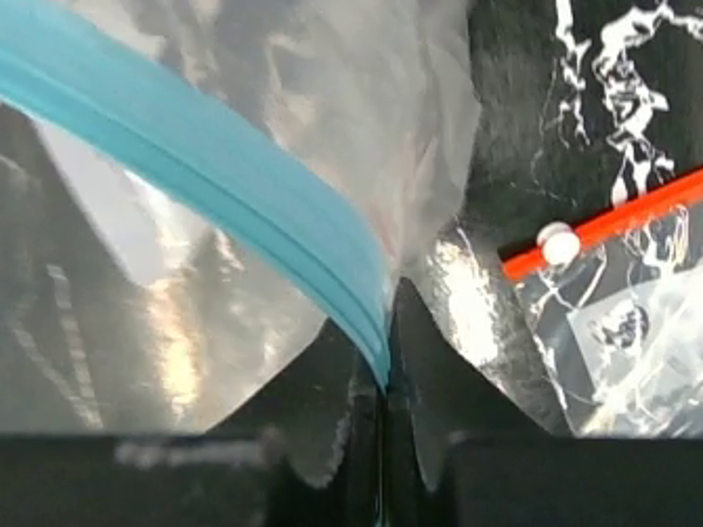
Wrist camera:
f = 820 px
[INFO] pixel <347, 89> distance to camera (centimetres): 32.5
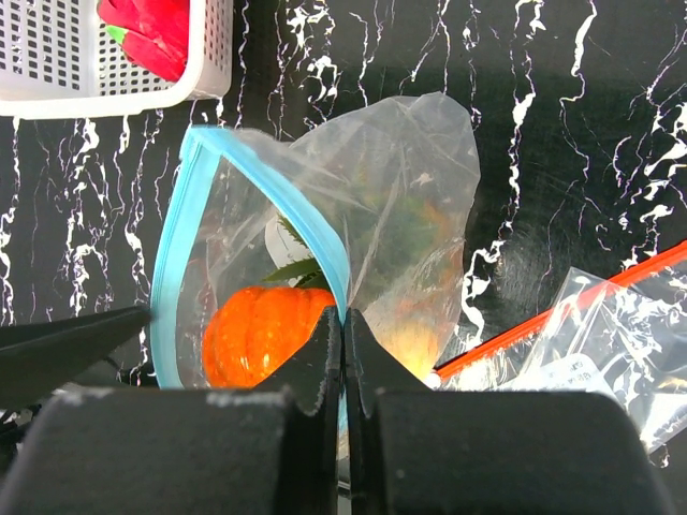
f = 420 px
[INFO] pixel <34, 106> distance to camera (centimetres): 38.3
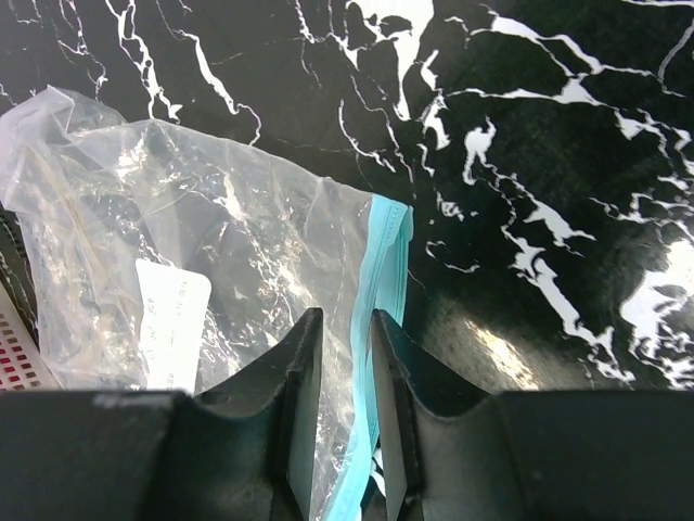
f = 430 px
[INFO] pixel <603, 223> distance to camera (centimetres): 13.9
